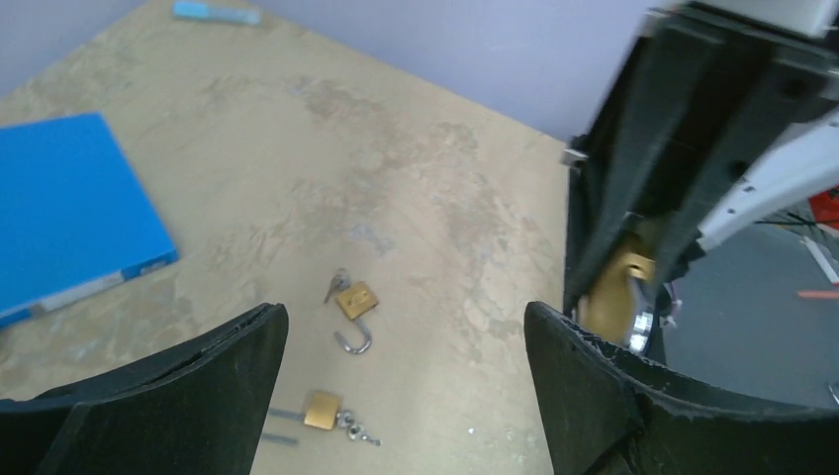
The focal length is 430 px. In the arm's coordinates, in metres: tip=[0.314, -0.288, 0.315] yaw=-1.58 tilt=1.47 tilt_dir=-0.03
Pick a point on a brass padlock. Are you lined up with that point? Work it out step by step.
Brass padlock: at (356, 299)
Going straight down, the gripper lands at: (325, 459)
Gap right in the picture ≈ 0.011 m
Gap up in the picture ≈ 0.155 m
Picture right, in the arm's axes = (cos(yaw), sin(yaw)) = (cos(-1.58), sin(-1.58)) = (-0.009, -1.000)
Picture up, in the arm's axes = (-sin(yaw), cos(yaw)) = (1.000, -0.009)
Move = gap right × picture right + gap up × picture up = 0.011 × (-0.009, -1.000) + 0.155 × (1.000, -0.009) = (0.155, -0.012) m
Target = tip + move = (0.314, -0.288) + (0.155, -0.012) = (0.469, -0.300) m
Length of the move = √(0.155² + (-0.012)²) = 0.155 m
Lined up (within 0.02 m)? 0.155 ≥ 0.02, so no
